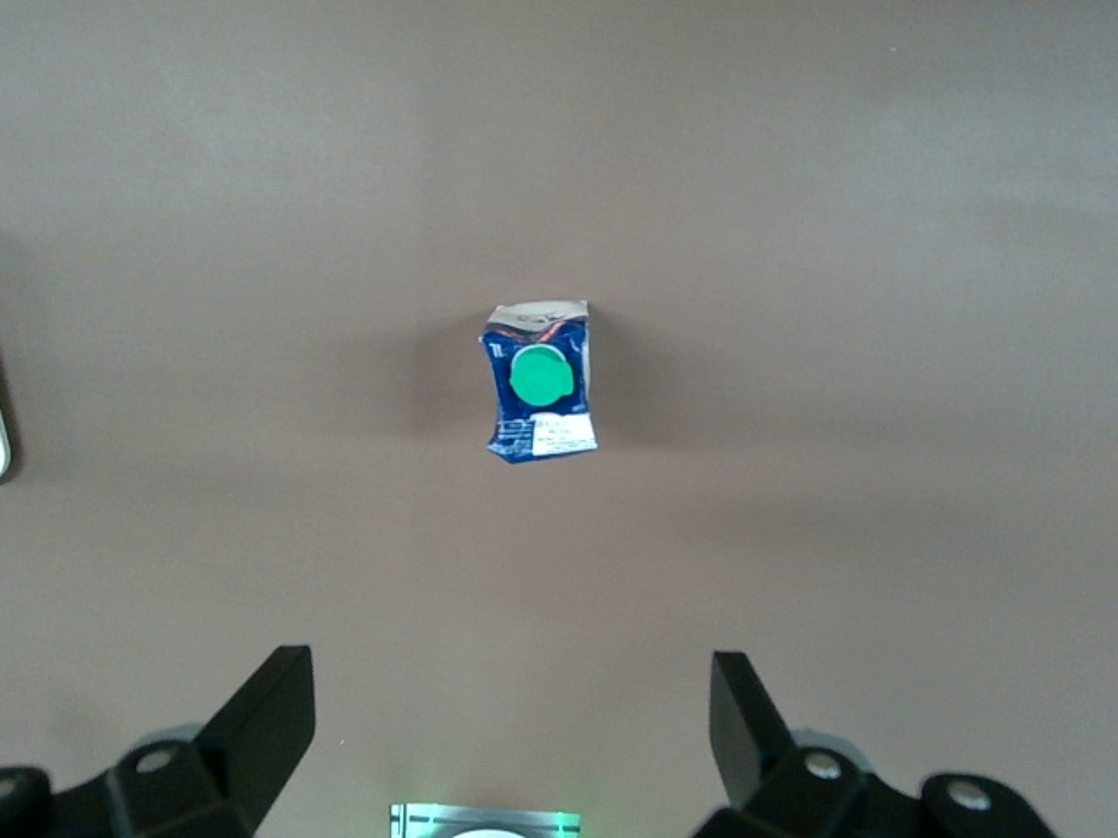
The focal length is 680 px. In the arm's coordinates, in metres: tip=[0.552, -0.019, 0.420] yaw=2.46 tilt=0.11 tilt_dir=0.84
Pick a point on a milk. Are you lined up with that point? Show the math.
Milk: pixel (538, 384)
Where the gripper would land: (542, 437)
Error right in the image ≈ 0.000 m
Error up in the image ≈ 0.031 m
Image right, in the arm's axes = (cos(yaw), sin(yaw)) = (cos(2.46), sin(2.46)) = (-0.777, 0.630)
Image up, in the arm's axes = (-sin(yaw), cos(yaw)) = (-0.630, -0.777)
Move = error right × image right + error up × image up = 0.000 × (-0.777, 0.630) + 0.031 × (-0.630, -0.777) = (-0.020, -0.024) m
Goal = tip + move = (0.552, -0.019) + (-0.020, -0.024) = (0.532, -0.043) m
Distance to move = √((-0.020)² + (-0.024)²) = 0.031 m
Lined up (within 0.02 m)? 0.031 ≥ 0.02, so no
